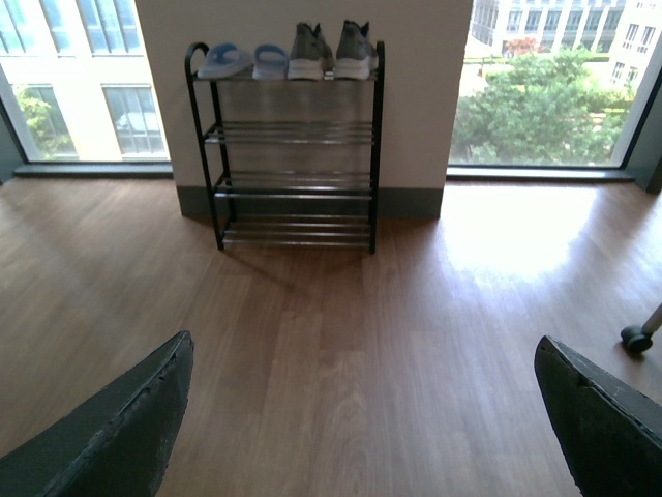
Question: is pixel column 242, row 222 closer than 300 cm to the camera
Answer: Yes.

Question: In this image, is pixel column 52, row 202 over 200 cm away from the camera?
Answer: No.

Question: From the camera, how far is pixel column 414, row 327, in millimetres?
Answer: Approx. 987 mm.

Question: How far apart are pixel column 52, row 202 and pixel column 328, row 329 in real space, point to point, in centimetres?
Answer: Approx. 125.6 cm.

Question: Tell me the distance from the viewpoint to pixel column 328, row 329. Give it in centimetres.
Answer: Approx. 98.4 cm.

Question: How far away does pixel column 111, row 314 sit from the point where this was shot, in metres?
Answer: Approx. 1.021 m.

